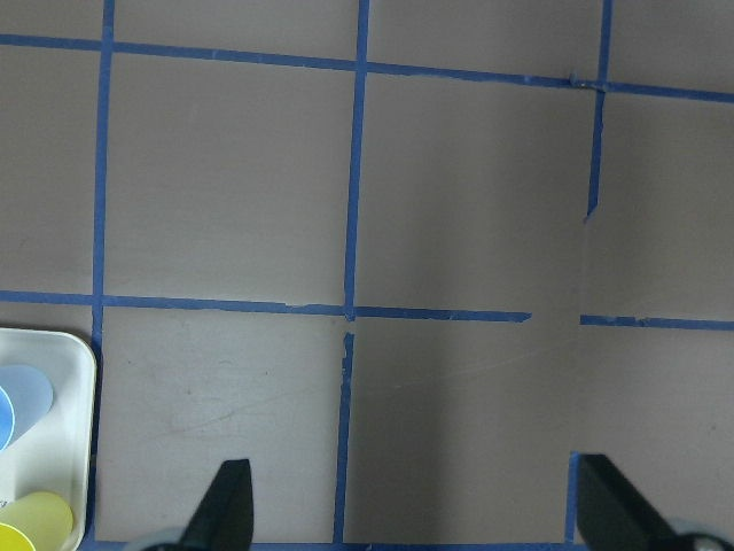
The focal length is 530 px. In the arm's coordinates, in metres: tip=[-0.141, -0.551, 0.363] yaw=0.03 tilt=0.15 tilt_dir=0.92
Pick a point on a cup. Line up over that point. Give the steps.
Cup: at (26, 390)
Spot straight below the gripper: (351, 337)
Gap right in the picture: about -0.283 m
Gap up in the picture: about -0.033 m
Picture right, in the arm's axes = (cos(yaw), sin(yaw)) = (cos(0.03), sin(0.03)) = (1.000, 0.030)
Picture up, in the arm's axes = (-sin(yaw), cos(yaw)) = (-0.030, 1.000)
Move = gap right * picture right + gap up * picture up = -0.283 * (1.000, 0.030) + (-0.033) * (-0.030, 1.000) = (-0.282, -0.041) m
Target = tip + move = (-0.141, -0.551) + (-0.282, -0.041) = (-0.423, -0.592) m
Distance to move = sqrt((-0.282)^2 + (-0.041)^2) = 0.285 m
Lined up already (within 0.02 m)? 0.285 >= 0.02, so no
